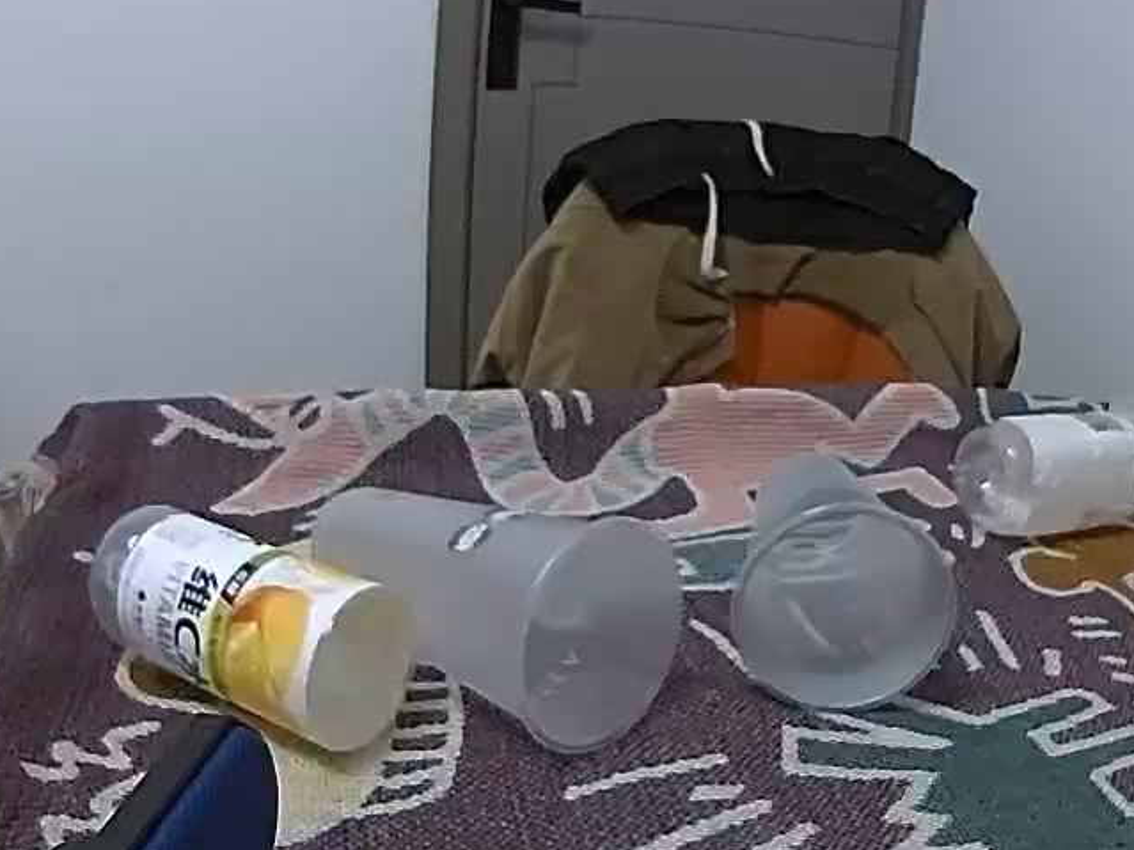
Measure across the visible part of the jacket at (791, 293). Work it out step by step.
Real size ~ 57.7 cm
Endpoints: (511, 285), (1009, 300)
Size in pixels = sqrt((1009 - 511)**2 + (300 - 285)**2) = 498 px
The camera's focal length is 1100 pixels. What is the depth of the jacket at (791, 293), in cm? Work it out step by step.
Distance from the camera = focal length * real size / size in pixels = 1100 * 57.7 / 498 = 127.4 cm
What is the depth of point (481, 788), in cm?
35.4
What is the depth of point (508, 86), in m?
1.752
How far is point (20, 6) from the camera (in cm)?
141.3
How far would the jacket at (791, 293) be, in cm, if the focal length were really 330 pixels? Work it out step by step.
Distance from the camera = focal length * real size / size in pixels = 330 * 57.7 / 498 = 38.2 cm
